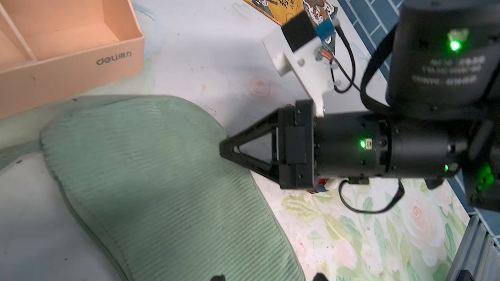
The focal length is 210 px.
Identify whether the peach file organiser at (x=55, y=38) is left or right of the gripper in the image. Left.
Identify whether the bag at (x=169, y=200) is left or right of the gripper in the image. Left.
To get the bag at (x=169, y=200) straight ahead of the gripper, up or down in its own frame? Down.
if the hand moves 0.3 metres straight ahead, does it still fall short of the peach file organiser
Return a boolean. False
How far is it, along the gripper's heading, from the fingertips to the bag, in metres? 0.09 metres.
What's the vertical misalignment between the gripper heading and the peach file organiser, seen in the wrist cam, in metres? Up 0.09 metres.
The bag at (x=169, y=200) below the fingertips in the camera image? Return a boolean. False.
